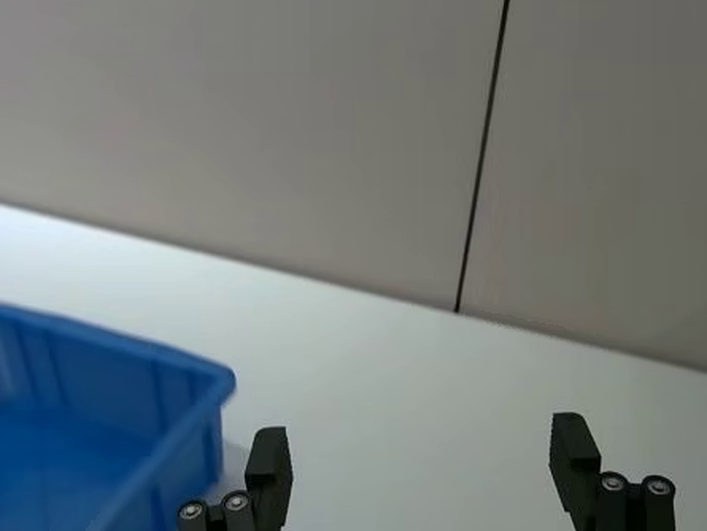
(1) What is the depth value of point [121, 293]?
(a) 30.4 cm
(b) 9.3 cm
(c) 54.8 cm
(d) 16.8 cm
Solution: c
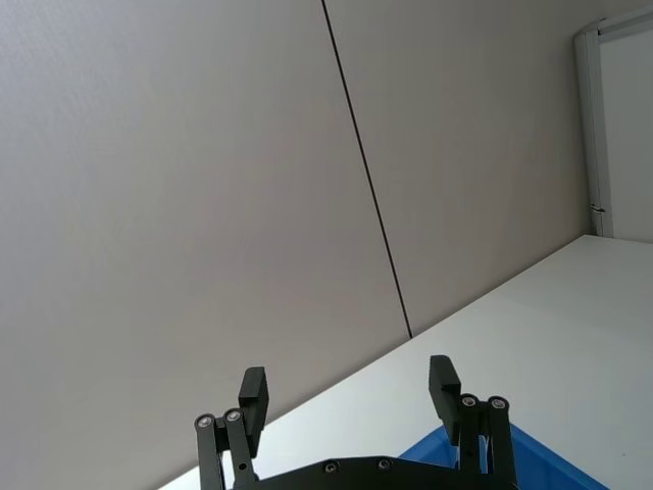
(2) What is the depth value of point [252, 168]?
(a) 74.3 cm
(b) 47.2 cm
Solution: b
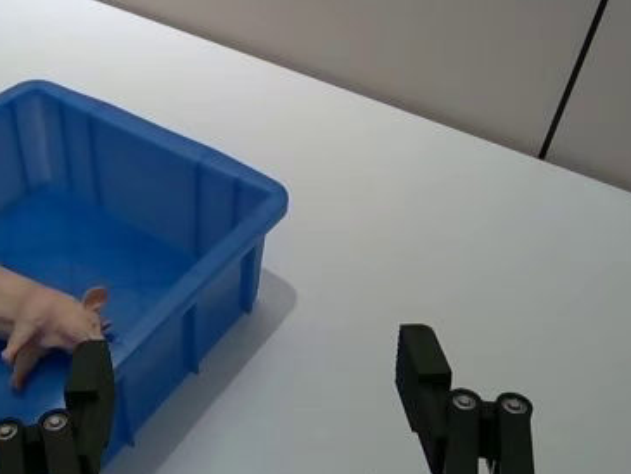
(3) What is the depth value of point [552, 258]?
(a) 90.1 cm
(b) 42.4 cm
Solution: b
